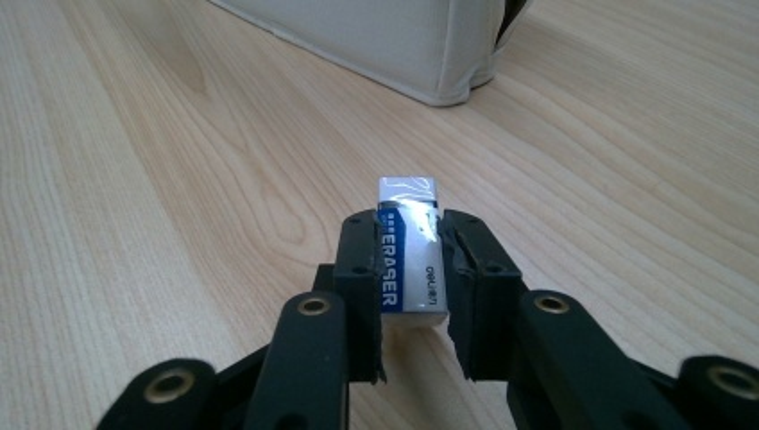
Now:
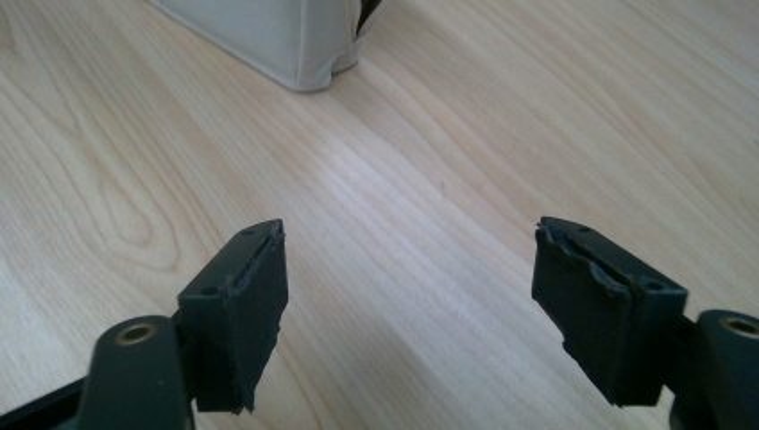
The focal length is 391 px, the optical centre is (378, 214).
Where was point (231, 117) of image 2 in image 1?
[375, 131]
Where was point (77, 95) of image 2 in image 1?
[248, 121]
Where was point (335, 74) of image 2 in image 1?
[473, 88]
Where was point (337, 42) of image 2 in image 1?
[478, 50]
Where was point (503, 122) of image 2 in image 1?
[670, 122]
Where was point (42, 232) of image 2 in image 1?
[216, 229]
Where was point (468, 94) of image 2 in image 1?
[620, 97]
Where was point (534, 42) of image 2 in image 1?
[693, 42]
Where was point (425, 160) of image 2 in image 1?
[580, 163]
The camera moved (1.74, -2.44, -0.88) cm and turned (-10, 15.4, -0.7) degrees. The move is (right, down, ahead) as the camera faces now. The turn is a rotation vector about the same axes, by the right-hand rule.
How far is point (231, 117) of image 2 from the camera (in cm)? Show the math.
Match in image 1: (375, 131)
Lens distortion: small
Corrected for the turn = (375, 131) rotated by (10, -15.4, 0.7) degrees = (265, 50)
Disparity in y = 50 - 117 = -67 px
Pixels from centre = 50 - 214 = -164 px
Depth = (focal length × move down - pixels from centre × move ahead) / disparity = (391 × (-2.44) - (-164) × (-0.88)) / (-67) = (-954.04 - 144.32) / (-67) = -1098.36 / (-67) = 16.4 cm
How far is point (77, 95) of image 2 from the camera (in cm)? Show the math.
Match in image 1: (248, 121)
Lens distortion: small
Corrected for the turn = (248, 121) rotated by (10, -15.4, 0.7) degrees = (104, 22)
Disparity in y = 22 - 95 = -73 px
Pixels from centre = 22 - 214 = -192 px
Depth = (focal length × move down - pixels from centre × move ahead) / disparity = (391 × (-2.44) - (-192) × (-0.88)) / (-73) = (-954.04 - 168.96) / (-73) = -1123 / (-73) = 15.4 cm
